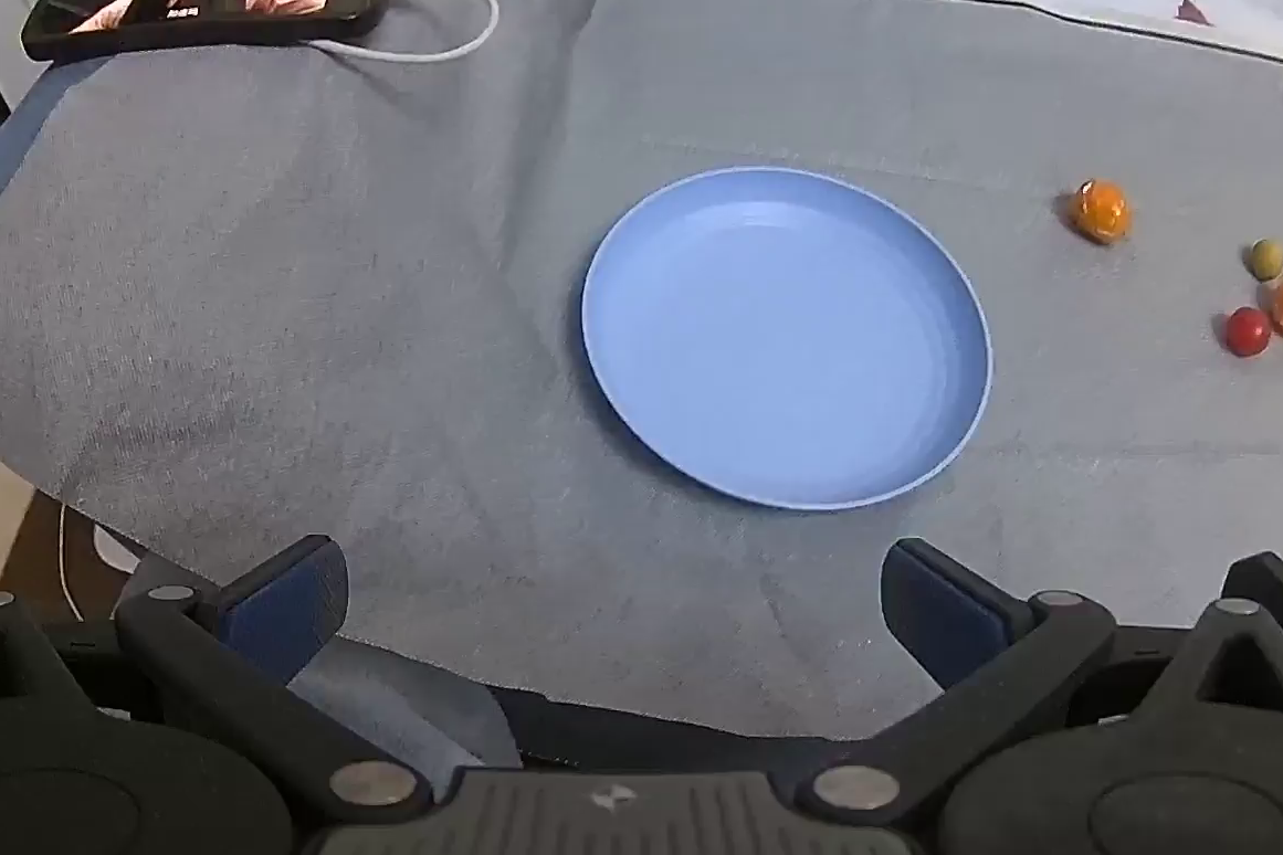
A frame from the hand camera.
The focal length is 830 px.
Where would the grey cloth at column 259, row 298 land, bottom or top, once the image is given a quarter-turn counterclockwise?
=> bottom
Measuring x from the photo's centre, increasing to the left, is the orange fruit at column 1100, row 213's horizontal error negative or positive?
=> negative
